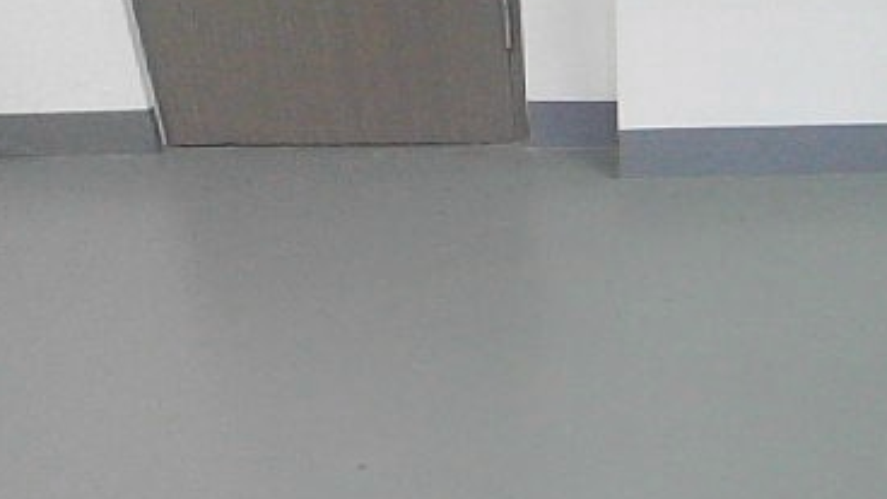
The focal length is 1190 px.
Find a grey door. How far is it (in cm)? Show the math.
Location: (316, 15)
Edges: (136, 20), (519, 20)
Size in the image = 519 - 136 = 383 px
True size ≈ 93.3 cm
Distance from the camera = focal length · true size / size in the image = 1190 · 93.3 / 383 = 289.9 cm
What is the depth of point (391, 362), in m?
2.059
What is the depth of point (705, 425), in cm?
182.8
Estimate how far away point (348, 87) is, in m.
2.934
